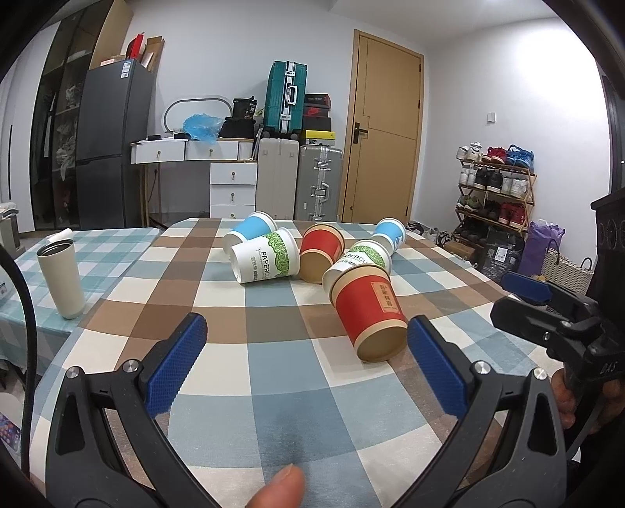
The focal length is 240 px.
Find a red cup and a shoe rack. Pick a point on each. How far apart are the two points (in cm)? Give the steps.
Red cup: at (363, 299), depth: about 24.4 cm
Shoe rack: at (487, 194), depth: about 156.8 cm
Gap across the image: about 153.4 cm
Depth gap = 156.8 - 24.4 = 132.4 cm
Total distance = sqrt(gap across the image^2 + depth gap^2) = sqrt(153.4^2 + 132.4^2) = 202.6 cm
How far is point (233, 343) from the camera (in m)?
0.245
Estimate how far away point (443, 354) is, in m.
0.073
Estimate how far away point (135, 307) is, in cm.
26.4
